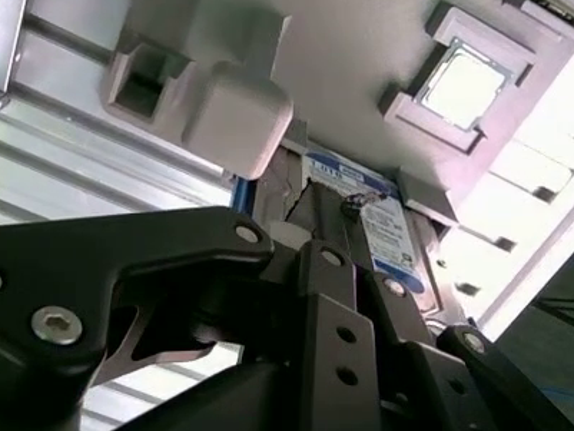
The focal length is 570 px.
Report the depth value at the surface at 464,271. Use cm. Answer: 37.5 cm
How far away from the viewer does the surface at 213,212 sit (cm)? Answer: 11.7 cm
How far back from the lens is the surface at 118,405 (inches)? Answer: 17.3 in
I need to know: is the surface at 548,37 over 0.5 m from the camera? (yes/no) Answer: no
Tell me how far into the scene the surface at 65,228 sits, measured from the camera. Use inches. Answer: 3.6 in
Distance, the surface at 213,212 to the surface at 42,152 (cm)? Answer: 26.4 cm
